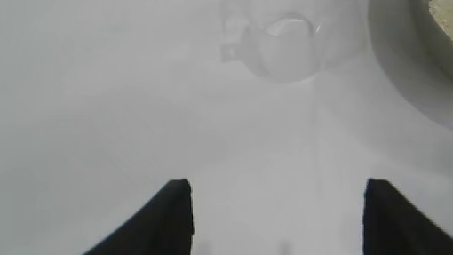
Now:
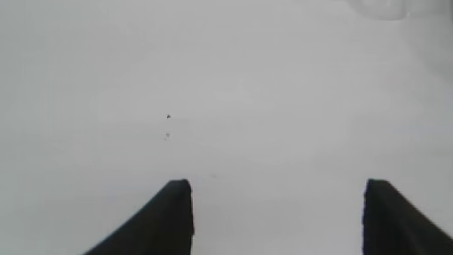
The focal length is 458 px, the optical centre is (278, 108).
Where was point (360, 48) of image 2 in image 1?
[272, 134]
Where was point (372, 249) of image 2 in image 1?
on the gripper
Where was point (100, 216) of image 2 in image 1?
out of view
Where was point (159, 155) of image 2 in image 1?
out of view
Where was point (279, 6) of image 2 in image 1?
[154, 92]
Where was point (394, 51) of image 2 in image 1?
[316, 127]
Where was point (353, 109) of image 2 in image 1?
[283, 236]
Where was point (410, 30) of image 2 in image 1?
[330, 89]
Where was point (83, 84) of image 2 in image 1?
out of view
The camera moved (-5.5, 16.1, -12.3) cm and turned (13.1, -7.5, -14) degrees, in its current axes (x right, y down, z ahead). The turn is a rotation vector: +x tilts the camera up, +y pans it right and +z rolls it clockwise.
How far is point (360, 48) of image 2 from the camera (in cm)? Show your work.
In image 1: (272, 134)
Lens distortion: small
With the camera's turn undone = (272, 134) rotated by (-13.1, 7.5, 14) degrees = (313, 247)
Disparity in y = 247 - 48 = 199 px
Pixels from centre = 247 - 108 = 139 px
Depth = (focal length * move down - pixels from centre * move ahead) / disparity = (458 * 16.1 - 139 * (-12.3)) / 199 = (7373.8 - (-1709.7)) / 199 = 9083.5 / 199 = 45.6 cm
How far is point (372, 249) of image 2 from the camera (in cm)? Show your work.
In image 1: it moves with the camera, so can't triangulate
Estimated depth ≈ 11.3 cm
